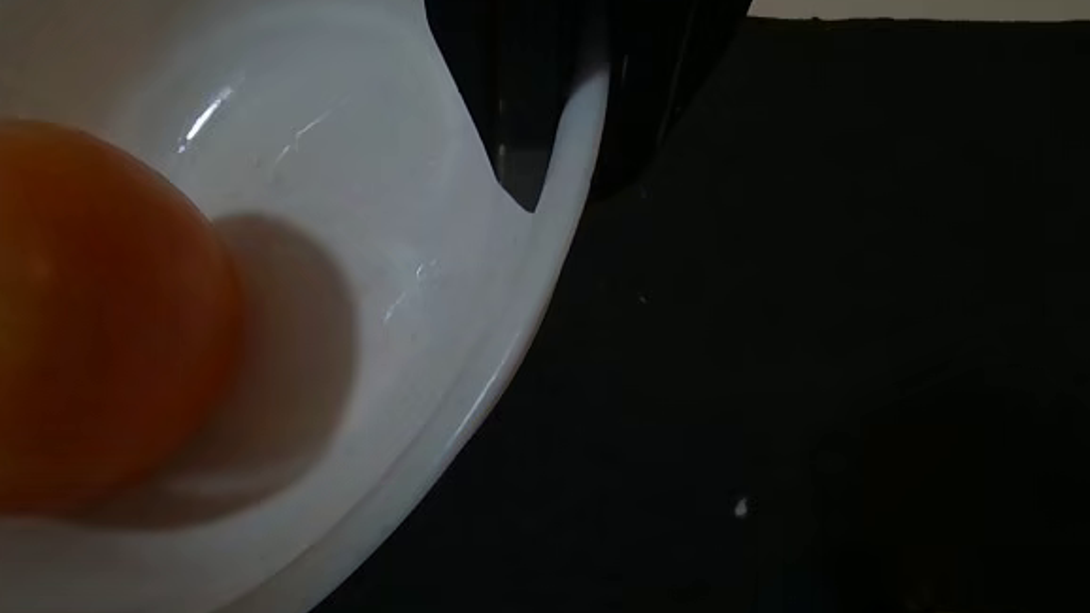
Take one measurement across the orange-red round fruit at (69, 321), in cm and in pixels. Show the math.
True size ≈ 6.3 cm
Opposite edges: (69, 129), (69, 510)
Apparent size = 510 − 129 = 381 px
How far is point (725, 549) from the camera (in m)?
0.23
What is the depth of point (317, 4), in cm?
15.4
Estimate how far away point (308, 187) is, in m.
0.14
